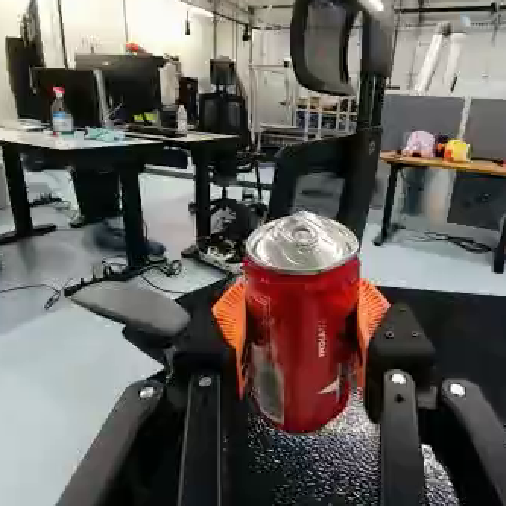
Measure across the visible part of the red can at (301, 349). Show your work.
Actual size: about 11.0 cm
Opposite edges: (301, 211), (301, 432)
Apparent size = 432 - 211 = 221 px
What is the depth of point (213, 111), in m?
2.56
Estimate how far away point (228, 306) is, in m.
0.17
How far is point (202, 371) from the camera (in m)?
0.13
